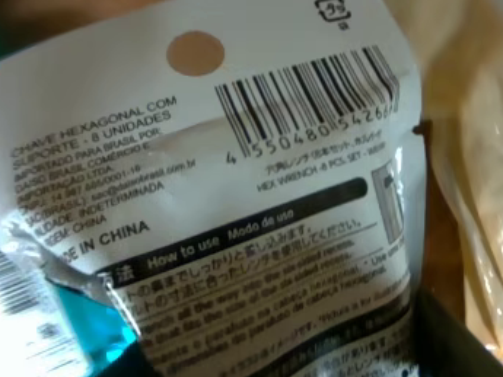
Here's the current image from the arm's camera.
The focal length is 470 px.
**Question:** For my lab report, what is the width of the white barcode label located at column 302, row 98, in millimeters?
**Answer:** 12 mm.

